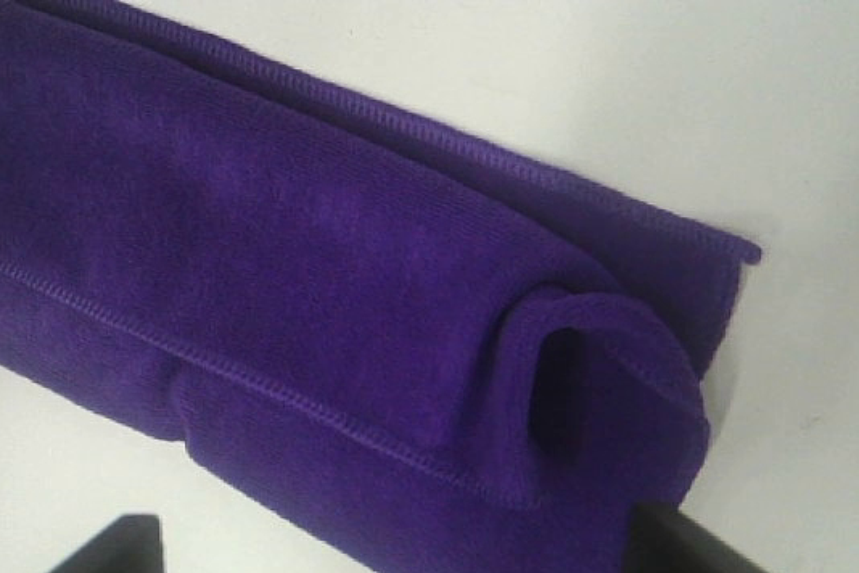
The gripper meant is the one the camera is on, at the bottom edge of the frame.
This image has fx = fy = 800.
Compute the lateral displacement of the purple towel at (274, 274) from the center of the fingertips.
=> left 0.033 m
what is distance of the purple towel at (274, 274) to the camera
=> 0.254 m
